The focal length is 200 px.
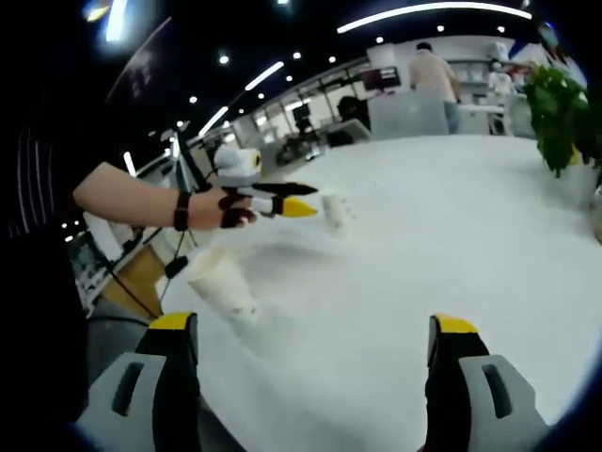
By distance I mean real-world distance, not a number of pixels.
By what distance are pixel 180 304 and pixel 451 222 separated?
22.65 inches

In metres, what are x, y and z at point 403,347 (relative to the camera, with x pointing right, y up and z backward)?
(0.094, -0.120, -0.162)

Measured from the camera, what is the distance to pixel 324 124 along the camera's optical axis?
5050 mm

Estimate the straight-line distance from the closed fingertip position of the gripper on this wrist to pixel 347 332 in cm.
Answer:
10.3

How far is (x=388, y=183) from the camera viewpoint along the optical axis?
0.497m

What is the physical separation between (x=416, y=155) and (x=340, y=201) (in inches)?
18.59

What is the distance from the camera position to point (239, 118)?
15.872ft

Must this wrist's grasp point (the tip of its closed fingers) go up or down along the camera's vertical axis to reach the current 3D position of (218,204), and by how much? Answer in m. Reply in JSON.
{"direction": "up", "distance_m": 0.096}

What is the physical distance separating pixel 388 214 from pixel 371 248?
0.341ft

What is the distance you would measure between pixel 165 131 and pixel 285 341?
238.86 inches

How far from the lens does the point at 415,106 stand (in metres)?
0.795

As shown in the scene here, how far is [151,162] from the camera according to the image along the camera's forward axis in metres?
4.234

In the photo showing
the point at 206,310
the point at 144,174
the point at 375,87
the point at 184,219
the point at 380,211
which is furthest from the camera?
the point at 144,174

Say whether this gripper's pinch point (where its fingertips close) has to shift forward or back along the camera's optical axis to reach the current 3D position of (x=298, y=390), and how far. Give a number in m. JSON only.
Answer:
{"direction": "forward", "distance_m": 0.032}

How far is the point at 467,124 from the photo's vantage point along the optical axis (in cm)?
160.4

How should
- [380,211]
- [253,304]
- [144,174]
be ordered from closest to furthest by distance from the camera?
[253,304] < [380,211] < [144,174]

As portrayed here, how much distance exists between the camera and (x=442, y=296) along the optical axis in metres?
0.190

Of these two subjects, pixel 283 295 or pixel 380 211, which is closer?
pixel 283 295

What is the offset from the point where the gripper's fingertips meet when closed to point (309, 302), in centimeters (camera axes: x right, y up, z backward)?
(-1.3, -4.6, -13.7)

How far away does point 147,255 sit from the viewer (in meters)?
1.495

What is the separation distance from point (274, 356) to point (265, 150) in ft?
18.336

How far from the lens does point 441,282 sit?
206 mm

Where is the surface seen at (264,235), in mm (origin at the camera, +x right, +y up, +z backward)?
(-116, -15, -491)

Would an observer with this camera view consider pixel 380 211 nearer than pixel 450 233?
No

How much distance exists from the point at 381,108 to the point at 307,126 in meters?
4.436

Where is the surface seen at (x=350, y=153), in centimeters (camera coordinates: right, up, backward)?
(19.3, 37.3, -92.3)

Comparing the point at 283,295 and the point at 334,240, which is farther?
the point at 334,240
